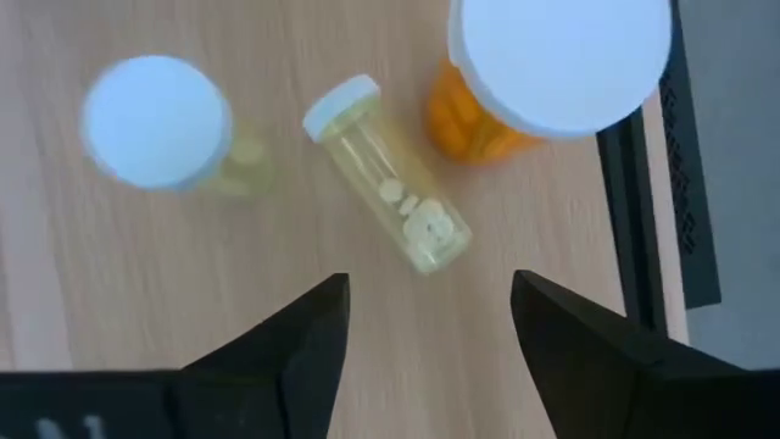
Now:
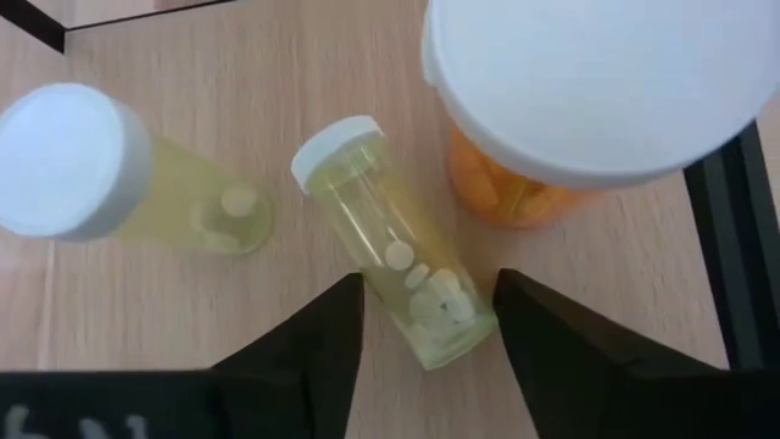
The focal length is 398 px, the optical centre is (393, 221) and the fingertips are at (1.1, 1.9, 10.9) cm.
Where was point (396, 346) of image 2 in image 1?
[388, 264]
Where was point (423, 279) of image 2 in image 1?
[413, 208]
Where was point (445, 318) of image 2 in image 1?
[431, 237]
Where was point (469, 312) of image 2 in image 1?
[451, 230]
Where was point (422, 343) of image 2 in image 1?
[416, 255]
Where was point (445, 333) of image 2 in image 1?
[434, 247]
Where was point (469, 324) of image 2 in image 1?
[451, 240]
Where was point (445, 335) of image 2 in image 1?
[434, 249]
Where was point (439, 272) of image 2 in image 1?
[426, 201]
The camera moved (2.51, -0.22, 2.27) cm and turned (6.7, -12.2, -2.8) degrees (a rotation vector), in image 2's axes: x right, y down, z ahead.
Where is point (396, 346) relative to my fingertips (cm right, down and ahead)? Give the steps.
Match in image 1: (388, 264)
Lens distortion: small
Without the rotation = (388, 264) rotated by (-6.7, 12.2, 2.8) degrees = (471, 315)
Parallax in x = 471 - 396 = 75 px
Pixels from centre = 471 - 393 = 78 px
Depth = (focal length * move right - pixels from centre * move ahead) / parallax = (398 * 2.51 - 78 * 2.27) / 75 = (998.98 - 177.06) / 75 = 821.92 / 75 = 11.0 cm
Right of the camera = (x - centre x) * depth / focal length = (396 - 393) * 11.0 / 398 = 0.1 cm
Down from the camera = (y - centre y) * depth / focal length = (346 - 221) * 11.0 / 398 = 3.5 cm
Offset = (right, down, depth) - fingertips = (0.1, 3.5, 11.0) - (1.1, 1.9, 10.9) = (-1.0, 1.6, 0.1) cm
Would the fingertips close on that exact spot? maybe
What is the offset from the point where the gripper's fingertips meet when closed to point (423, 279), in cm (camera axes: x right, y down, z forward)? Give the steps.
Match in image 1: (413, 208)
Lens distortion: small
Without the rotation = (413, 208) rotated by (-6.7, 12.2, 2.8) degrees = (500, 258)
Parallax in x = 500 - 423 = 77 px
Pixels from centre = 500 - 393 = 107 px
Depth = (focal length * move right - pixels from centre * move ahead) / parallax = (398 * 2.51 - 107 * 2.27) / 77 = (998.98 - 242.89) / 77 = 756.09 / 77 = 9.8 cm
Right of the camera = (x - centre x) * depth / focal length = (423 - 393) * 9.8 / 398 = 0.7 cm
Down from the camera = (y - centre y) * depth / focal length = (279 - 221) * 9.8 / 398 = 1.4 cm
Offset = (right, down, depth) - fingertips = (0.7, 1.4, 9.8) - (1.1, 1.9, 10.9) = (-0.4, -0.5, -1.1) cm
Would the fingertips close on that exact spot? yes
